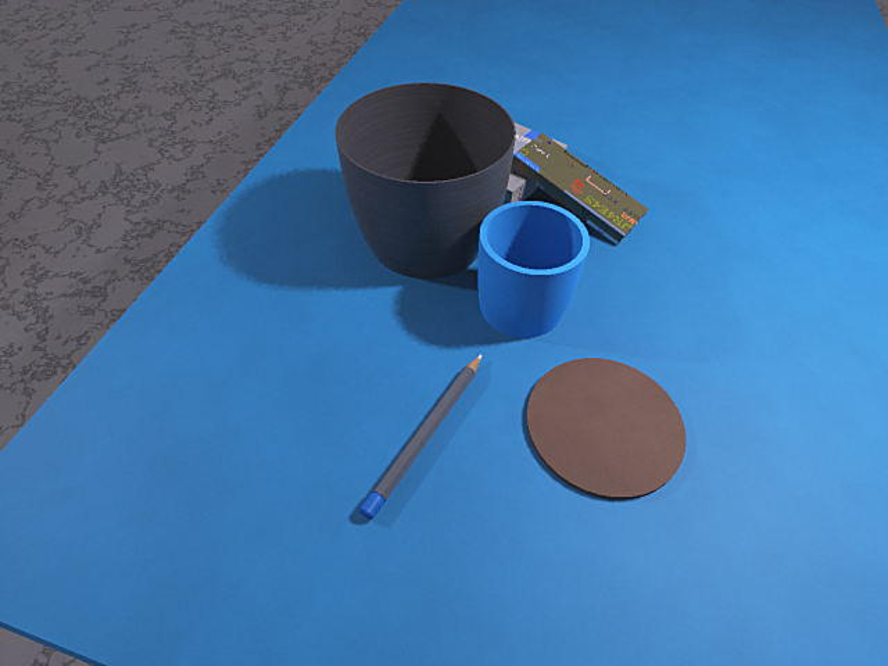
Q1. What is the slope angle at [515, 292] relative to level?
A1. 88°.

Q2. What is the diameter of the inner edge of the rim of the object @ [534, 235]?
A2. 6 cm.

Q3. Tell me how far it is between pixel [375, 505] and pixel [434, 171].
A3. 26 cm.

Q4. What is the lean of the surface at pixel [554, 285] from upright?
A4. 1°.

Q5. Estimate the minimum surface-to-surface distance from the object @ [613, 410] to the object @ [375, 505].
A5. 3 cm.

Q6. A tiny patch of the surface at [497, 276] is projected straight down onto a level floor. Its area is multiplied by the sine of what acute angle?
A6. 1°.

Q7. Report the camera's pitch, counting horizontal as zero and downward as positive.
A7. 52°.

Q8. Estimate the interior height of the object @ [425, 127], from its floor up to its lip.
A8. 8 cm.

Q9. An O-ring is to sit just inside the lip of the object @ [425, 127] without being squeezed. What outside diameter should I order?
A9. 11 cm.

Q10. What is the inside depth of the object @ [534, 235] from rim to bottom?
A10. 6 cm.

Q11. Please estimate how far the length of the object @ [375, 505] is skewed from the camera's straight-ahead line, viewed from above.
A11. 31°.

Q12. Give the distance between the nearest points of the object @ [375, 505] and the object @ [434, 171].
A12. 7 cm.

